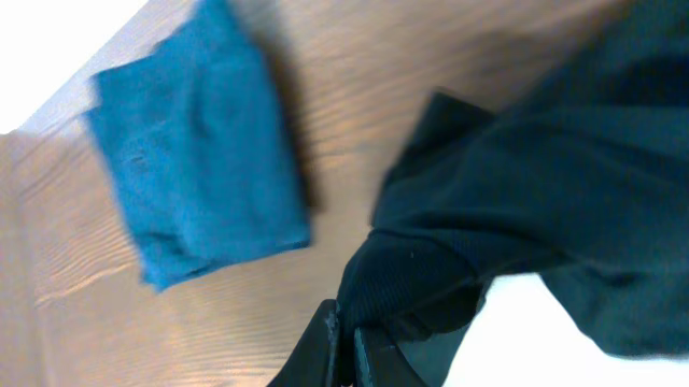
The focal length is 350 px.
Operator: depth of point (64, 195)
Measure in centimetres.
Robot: 58.5 cm
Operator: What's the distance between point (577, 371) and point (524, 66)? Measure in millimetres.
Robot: 235 mm
